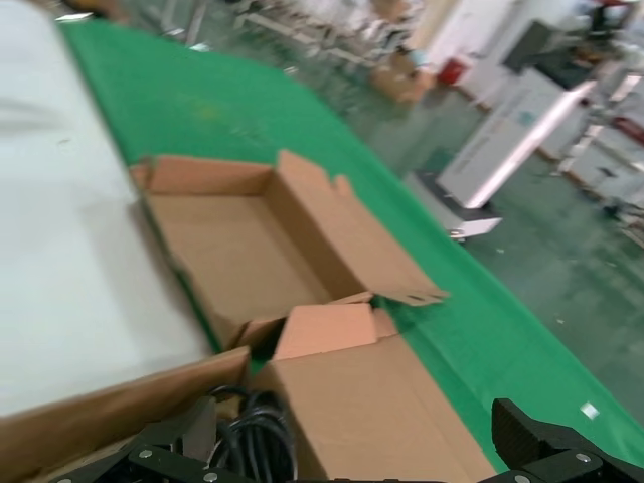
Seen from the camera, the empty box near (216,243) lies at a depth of 0.479 m.
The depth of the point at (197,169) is 0.496 m.
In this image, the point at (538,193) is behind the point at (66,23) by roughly 4.193 m.
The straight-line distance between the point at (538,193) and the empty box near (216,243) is 5.269 m.
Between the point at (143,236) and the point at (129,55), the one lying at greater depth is the point at (129,55).
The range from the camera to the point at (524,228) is 3.719 m.
